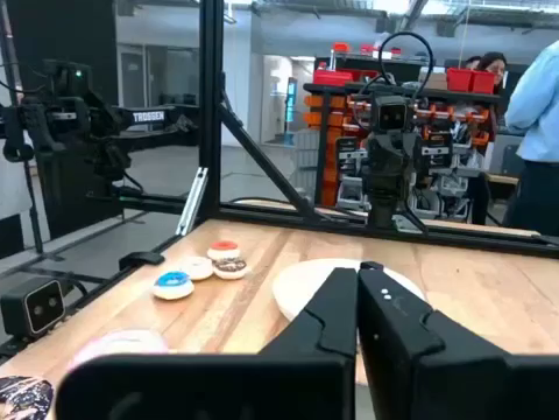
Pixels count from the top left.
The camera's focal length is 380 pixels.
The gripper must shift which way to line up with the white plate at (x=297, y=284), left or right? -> left
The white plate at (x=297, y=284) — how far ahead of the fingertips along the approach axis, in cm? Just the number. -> 34.0
